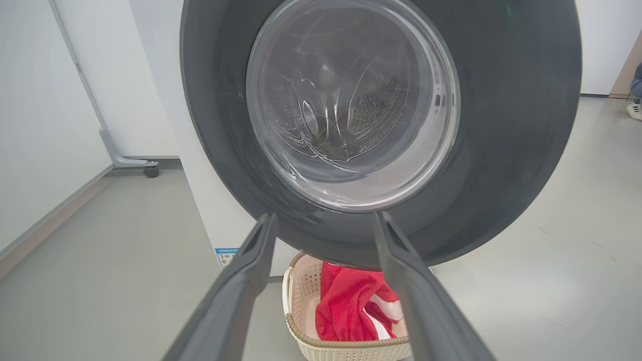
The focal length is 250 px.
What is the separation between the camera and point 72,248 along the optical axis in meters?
0.595

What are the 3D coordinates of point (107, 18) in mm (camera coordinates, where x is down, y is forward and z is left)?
(-435, 655, 605)

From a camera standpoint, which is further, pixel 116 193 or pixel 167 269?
pixel 116 193

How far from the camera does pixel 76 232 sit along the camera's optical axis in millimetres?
641

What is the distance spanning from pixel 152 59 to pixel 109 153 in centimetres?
77.8

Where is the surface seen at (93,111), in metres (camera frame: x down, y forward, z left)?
(-0.205, 0.782, 0.757)

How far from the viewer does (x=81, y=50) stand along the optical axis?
2.277 feet

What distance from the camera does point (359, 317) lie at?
1.215ft

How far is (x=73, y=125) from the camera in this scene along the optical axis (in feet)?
2.366

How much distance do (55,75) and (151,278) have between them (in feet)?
2.148

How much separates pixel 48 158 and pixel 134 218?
296mm

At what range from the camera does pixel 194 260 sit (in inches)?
22.63

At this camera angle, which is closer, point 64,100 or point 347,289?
point 347,289

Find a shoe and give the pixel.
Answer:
(635, 107)

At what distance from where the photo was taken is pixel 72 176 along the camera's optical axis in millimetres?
727

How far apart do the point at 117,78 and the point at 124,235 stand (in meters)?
0.486

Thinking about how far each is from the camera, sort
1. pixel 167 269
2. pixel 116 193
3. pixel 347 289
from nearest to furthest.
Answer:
pixel 347 289, pixel 167 269, pixel 116 193

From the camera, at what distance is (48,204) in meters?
0.656
